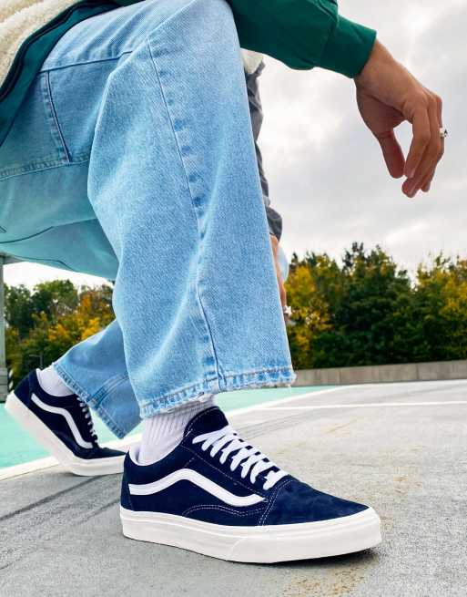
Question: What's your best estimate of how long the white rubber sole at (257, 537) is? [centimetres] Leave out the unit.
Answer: 26.3

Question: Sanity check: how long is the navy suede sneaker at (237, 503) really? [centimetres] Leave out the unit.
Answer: 28.7

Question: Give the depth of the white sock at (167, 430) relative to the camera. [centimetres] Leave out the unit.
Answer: 99.1

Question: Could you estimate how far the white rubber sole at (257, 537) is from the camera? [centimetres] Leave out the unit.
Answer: 87.1

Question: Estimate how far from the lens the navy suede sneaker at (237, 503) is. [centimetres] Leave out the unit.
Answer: 91.7

